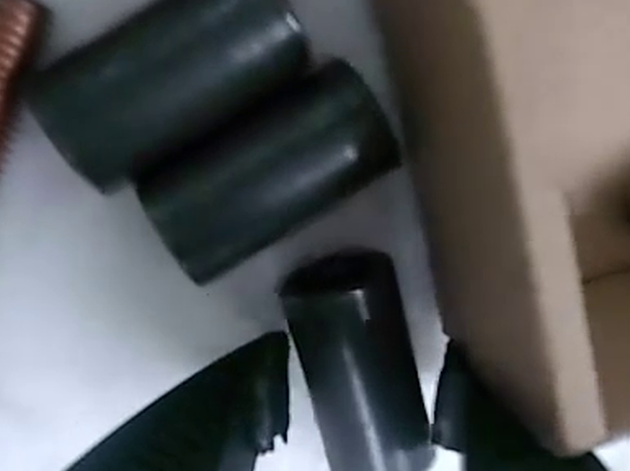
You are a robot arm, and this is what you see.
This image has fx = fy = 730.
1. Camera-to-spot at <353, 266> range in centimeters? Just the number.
11.4
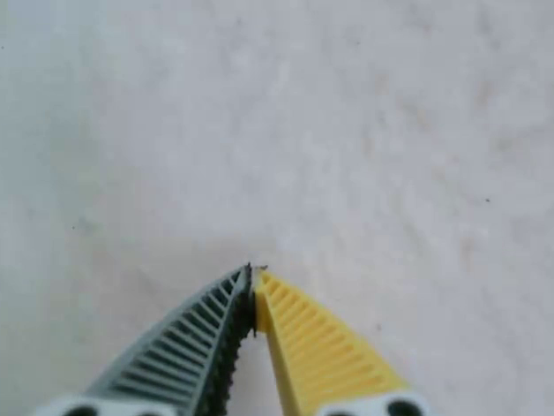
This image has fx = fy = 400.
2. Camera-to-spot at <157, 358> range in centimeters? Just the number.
9.0
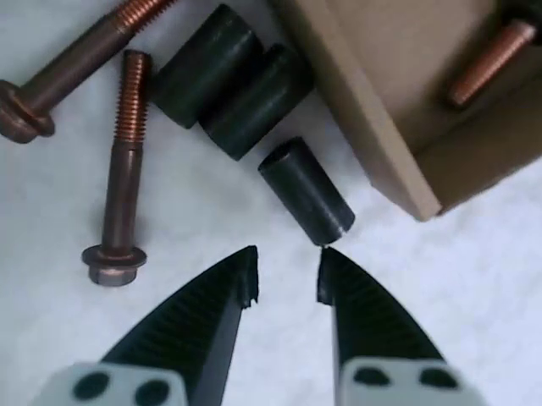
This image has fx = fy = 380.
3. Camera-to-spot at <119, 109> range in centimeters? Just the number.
11.8
